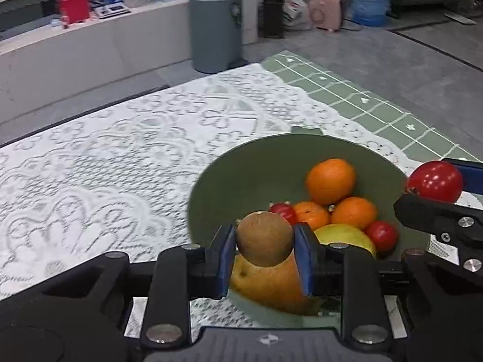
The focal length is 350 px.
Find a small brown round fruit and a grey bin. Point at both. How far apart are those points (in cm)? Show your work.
Small brown round fruit: at (265, 234), depth: about 14.4 cm
Grey bin: at (215, 7), depth: about 142.7 cm
Offset across the image: about 68.7 cm
Depth offset = 142.7 - 14.4 = 128.3 cm
Total distance = sqrt(offset across the image^2 + depth offset^2) = sqrt(68.7^2 + 128.3^2) = 145.5 cm
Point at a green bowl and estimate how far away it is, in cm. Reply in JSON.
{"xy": [262, 172], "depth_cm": 35.4}
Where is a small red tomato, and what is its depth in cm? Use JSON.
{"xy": [437, 181], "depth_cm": 16.8}
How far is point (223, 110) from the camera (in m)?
0.546
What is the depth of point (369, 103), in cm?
57.7
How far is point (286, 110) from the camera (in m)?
0.550
